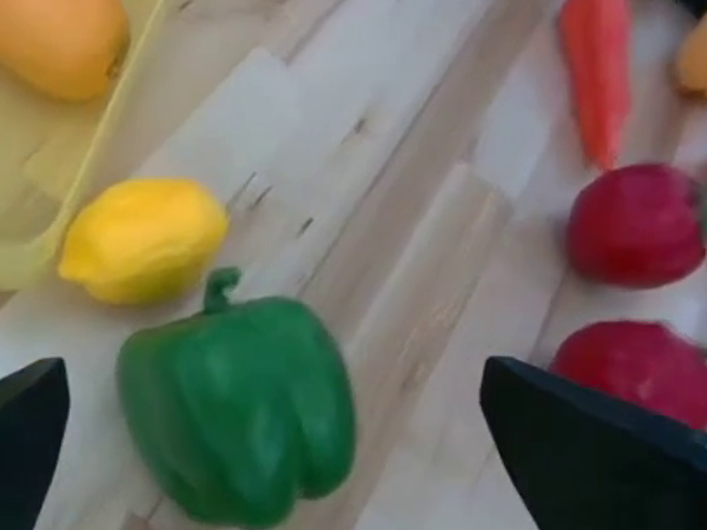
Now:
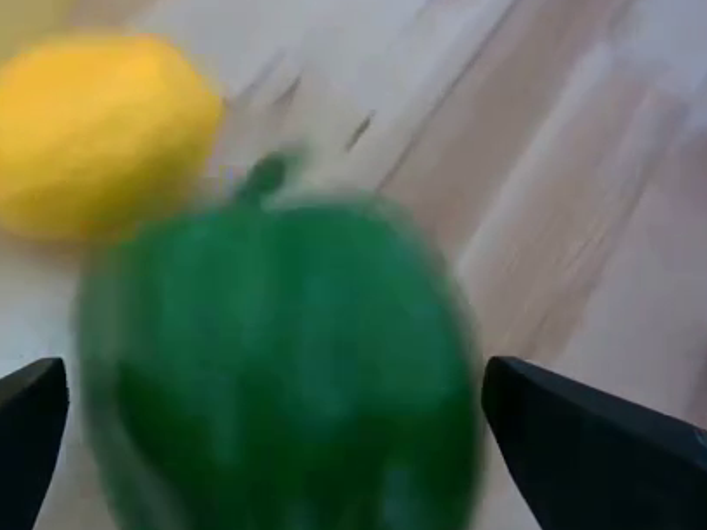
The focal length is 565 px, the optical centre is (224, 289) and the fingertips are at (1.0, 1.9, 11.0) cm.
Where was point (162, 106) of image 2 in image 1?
[197, 229]
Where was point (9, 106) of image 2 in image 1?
[110, 230]
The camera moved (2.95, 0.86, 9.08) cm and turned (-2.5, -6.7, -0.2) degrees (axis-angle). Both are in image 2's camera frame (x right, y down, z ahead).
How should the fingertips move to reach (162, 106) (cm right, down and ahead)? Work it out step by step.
Match in image 1: (197, 229)
Lens distortion: small
Without the rotation = (197, 229) rotated by (2.5, 6.7, 0.2) degrees = (263, 204)
Disparity in x = 263 - 162 = 101 px
Pixels from centre = 263 - 224 = 39 px
Depth = (focal length * move right - pixels from centre * move ahead) / disparity = (565 * 2.95 - 39 * 9.08) / 101 = (1666.75 - 354.12) / 101 = 1312.63 / 101 = 13.0 cm
Right of the camera = (x - centre x) * depth / focal length = (162 - 224) * 13.0 / 565 = -1.4 cm
Down from the camera = (y - centre y) * depth / focal length = (106 - 289) * 13.0 / 565 = -4.2 cm
From the fingertips = (right, down, depth) - fingertips = (-1.4, -4.2, 13.0) - (1.0, 1.9, 11.0) = (-2.4, -6.1, 2.0) cm
Between the fingers? no
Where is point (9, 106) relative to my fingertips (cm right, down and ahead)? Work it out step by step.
Match in image 1: (110, 230)
Lens distortion: small
Without the rotation = (110, 230) rotated by (2.5, 6.7, 0.2) degrees = (177, 206)
Disparity in x = 177 - 9 = 168 px
Pixels from centre = 177 - 224 = -47 px
Depth = (focal length * move right - pixels from centre * move ahead) / disparity = (565 * 2.95 - (-47) * 9.08) / 168 = (1666.75 - (-426.76)) / 168 = 2093.51 / 168 = 12.5 cm
Right of the camera = (x - centre x) * depth / focal length = (9 - 224) * 12.5 / 565 = -4.8 cm
Down from the camera = (y - centre y) * depth / focal length = (106 - 289) * 12.5 / 565 = -4.0 cm
From the fingertips = (right, down, depth) - fingertips = (-4.8, -4.0, 12.5) - (1.0, 1.9, 11.0) = (-5.8, -5.9, 1.5) cm
Between the fingers? no
